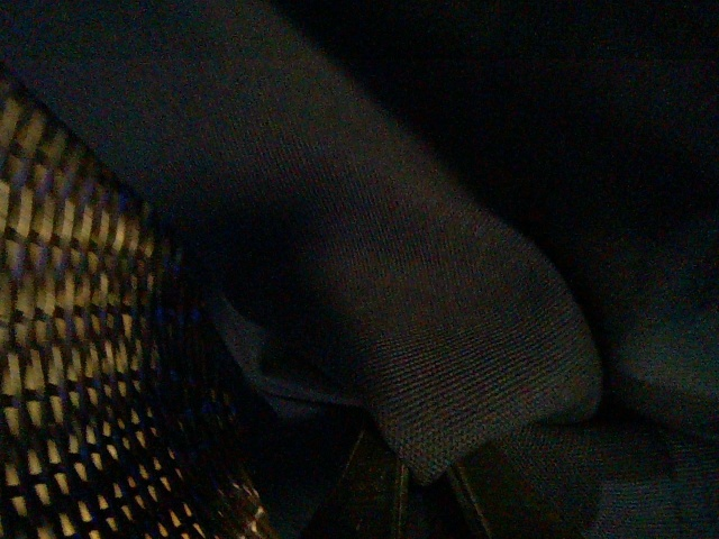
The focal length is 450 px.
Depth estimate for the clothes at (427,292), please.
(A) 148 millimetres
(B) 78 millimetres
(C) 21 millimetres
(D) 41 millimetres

(B)

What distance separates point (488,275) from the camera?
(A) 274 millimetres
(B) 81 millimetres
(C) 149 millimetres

(B)

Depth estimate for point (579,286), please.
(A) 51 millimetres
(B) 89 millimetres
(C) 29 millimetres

(B)

